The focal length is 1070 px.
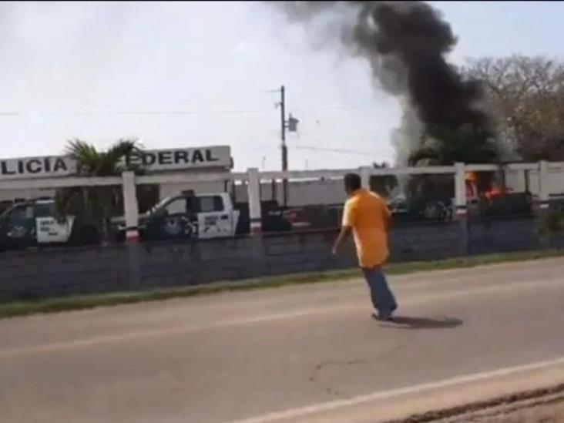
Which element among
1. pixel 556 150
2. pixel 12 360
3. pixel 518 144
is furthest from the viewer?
pixel 518 144

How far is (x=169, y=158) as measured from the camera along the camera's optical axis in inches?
1094

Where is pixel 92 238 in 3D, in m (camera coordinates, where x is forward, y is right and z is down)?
(20.28, -3.59, 0.51)

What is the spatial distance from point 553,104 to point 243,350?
8557mm

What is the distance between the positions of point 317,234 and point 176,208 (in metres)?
3.66

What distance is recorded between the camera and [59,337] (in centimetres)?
1092

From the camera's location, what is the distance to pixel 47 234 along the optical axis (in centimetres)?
2103

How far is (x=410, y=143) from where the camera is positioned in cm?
2472

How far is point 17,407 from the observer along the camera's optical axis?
745 centimetres

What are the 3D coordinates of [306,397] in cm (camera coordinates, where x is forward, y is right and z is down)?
(750, 17, 130)

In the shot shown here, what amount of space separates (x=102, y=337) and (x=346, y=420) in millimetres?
4327

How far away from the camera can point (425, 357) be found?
8.76 m

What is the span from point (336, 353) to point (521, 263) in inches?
390

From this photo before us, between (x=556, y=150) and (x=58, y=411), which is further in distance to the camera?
(x=556, y=150)

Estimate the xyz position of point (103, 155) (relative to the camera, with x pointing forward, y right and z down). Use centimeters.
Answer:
(2098, -349, -110)

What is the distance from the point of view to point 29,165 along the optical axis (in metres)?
23.1

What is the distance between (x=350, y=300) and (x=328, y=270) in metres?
7.02

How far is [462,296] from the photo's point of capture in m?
12.6

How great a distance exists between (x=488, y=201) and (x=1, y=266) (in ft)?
37.0

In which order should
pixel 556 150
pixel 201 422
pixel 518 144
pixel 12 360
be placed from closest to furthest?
pixel 201 422, pixel 12 360, pixel 556 150, pixel 518 144

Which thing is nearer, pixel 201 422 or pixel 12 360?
pixel 201 422

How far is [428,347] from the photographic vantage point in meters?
9.16

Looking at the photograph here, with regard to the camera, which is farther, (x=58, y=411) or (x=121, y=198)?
(x=121, y=198)
